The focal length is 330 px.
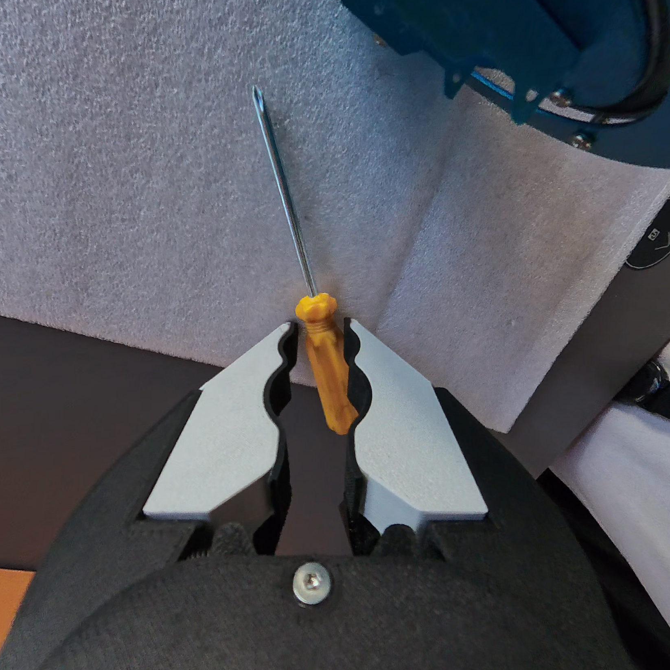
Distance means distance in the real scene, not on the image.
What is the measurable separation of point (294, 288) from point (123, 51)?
94 mm

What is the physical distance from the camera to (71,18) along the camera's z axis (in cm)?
10.3

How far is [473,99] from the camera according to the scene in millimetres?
133

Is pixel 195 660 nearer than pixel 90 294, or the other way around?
pixel 195 660

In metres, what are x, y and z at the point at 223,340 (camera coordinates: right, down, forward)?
(-0.052, 0.003, 0.150)

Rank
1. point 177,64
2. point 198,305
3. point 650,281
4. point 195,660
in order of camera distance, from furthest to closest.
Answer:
point 650,281
point 198,305
point 177,64
point 195,660

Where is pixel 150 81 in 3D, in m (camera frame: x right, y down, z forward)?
(-0.062, -0.084, 0.112)

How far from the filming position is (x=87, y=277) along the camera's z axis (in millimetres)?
129

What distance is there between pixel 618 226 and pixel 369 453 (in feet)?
0.58

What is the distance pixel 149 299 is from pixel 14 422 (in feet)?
0.30

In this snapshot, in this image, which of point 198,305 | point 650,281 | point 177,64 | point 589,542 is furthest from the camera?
point 589,542

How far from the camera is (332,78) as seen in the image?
0.399ft

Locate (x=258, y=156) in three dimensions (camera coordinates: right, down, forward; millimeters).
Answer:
(-29, -66, 126)

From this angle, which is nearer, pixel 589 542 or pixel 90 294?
pixel 90 294

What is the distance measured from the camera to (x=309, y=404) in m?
0.17

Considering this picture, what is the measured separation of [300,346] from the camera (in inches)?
6.16

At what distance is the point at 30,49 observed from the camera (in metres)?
0.10

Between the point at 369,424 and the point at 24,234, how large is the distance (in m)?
0.14

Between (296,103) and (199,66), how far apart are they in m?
0.03

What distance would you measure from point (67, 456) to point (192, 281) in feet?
0.37

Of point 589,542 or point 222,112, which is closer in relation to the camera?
point 222,112

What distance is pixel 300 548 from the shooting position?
21.3 centimetres

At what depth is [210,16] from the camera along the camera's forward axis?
0.11 metres
